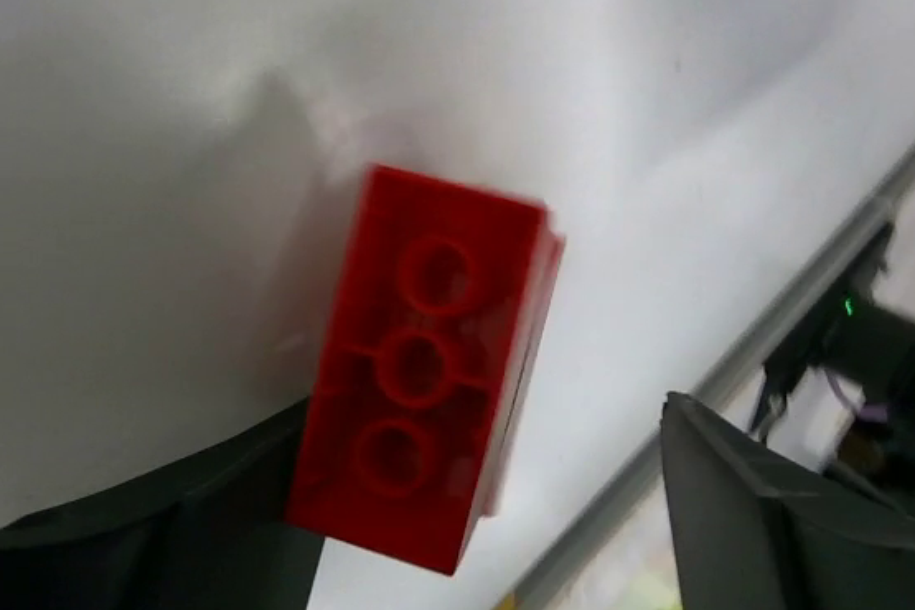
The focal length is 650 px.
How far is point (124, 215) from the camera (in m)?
0.10
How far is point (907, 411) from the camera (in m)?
0.43
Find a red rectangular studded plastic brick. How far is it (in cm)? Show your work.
Location: (427, 370)
Edges: (373, 551), (472, 189)
Apparent size = √((472 - 373)² + (551 - 189)²) = 375 px
Physical size ≈ 6.3 cm
Distance from the camera = focal length × physical size / apparent size = 650 × 6.3 / 375 = 10.9 cm
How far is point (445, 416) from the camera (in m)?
0.11
